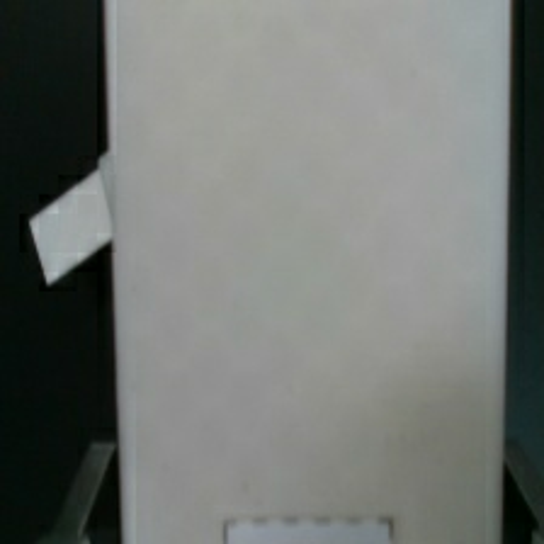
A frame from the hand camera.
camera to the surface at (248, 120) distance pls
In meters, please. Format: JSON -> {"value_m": 0.061}
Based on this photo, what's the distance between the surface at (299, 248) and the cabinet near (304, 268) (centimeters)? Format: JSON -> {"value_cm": 0.2}
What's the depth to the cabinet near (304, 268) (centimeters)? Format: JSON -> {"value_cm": 6.3}
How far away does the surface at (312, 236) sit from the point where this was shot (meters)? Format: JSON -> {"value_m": 0.063}
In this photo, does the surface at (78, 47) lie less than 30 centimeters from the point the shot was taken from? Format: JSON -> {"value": true}
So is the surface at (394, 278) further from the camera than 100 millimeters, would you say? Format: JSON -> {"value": false}
